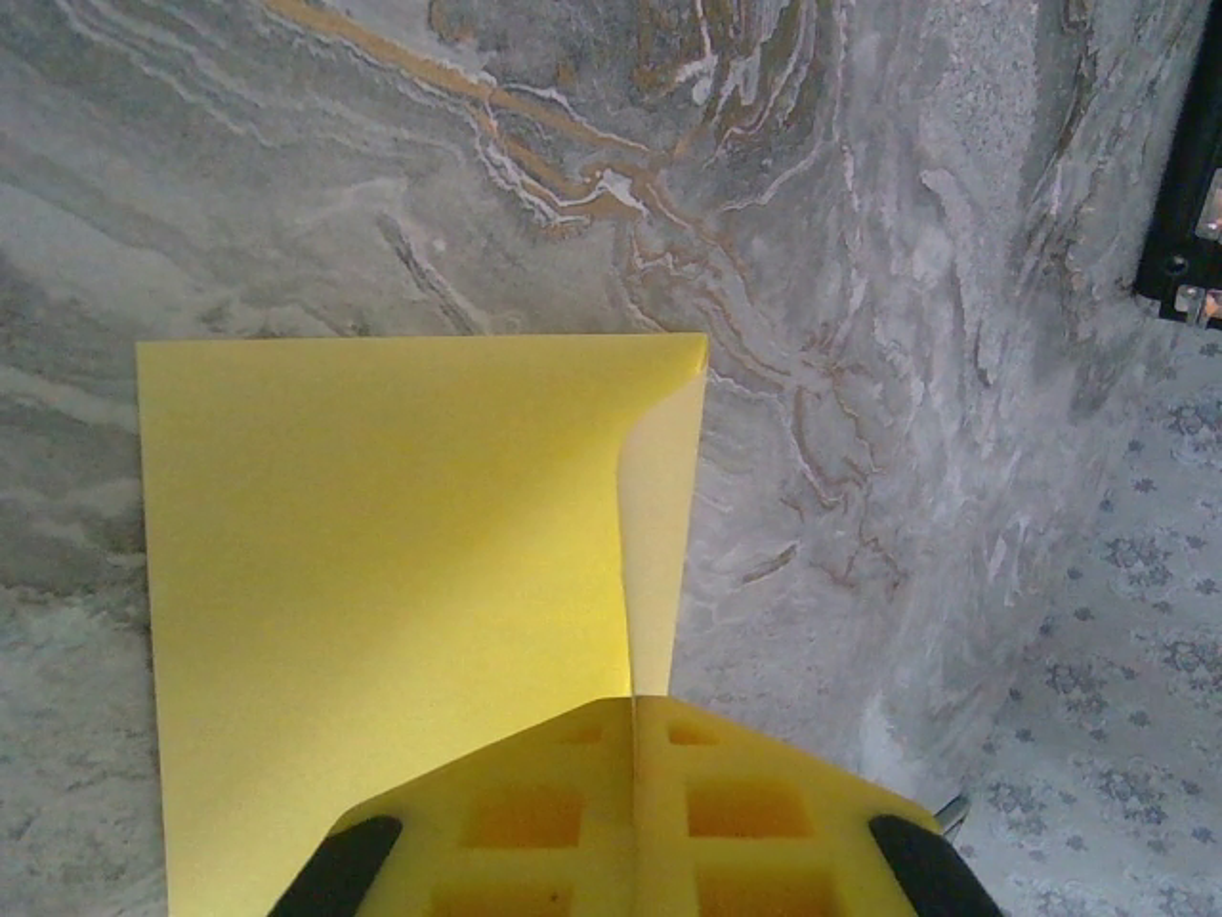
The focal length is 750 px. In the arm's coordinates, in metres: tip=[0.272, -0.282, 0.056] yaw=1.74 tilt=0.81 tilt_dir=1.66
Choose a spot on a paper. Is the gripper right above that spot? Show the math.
Paper: at (413, 535)
Where the gripper would land: (453, 605)
Error right in the image ≈ -0.005 m
Error up in the image ≈ 0.014 m
Image right, in the arm's axes = (cos(yaw), sin(yaw)) = (cos(1.74), sin(1.74)) = (-0.168, 0.986)
Image up, in the arm's axes = (-sin(yaw), cos(yaw)) = (-0.986, -0.168)
Move = error right · image right + error up · image up = -0.005 · (-0.168, 0.986) + 0.014 · (-0.986, -0.168) = (-0.013, -0.007) m
Target = tip + move = (0.272, -0.282) + (-0.013, -0.007) = (0.259, -0.289) m
Distance to move = √((-0.013)² + (-0.007)²) = 0.015 m
Lined up (within 0.02 m)? 0.015 < 0.02, so yes
